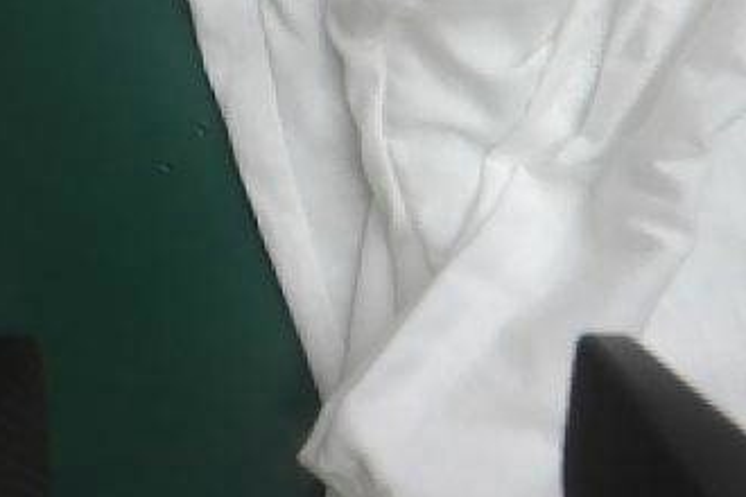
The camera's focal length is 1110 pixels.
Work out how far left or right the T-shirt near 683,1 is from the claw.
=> Probably 9.5 cm to the right.
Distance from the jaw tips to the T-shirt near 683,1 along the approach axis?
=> 17.3 cm.
